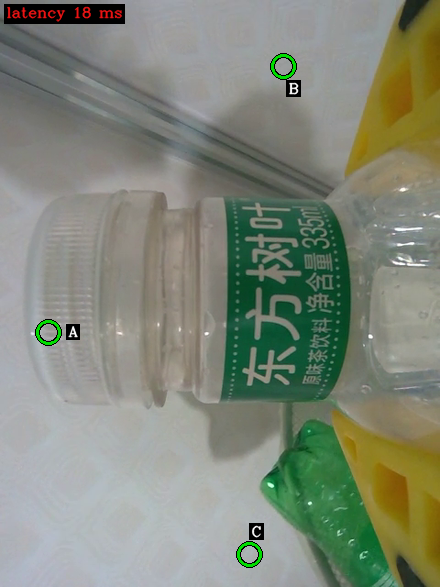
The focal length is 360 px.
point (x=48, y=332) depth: 7.3 cm
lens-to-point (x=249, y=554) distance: 30.7 cm
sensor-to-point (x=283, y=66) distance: 32.1 cm
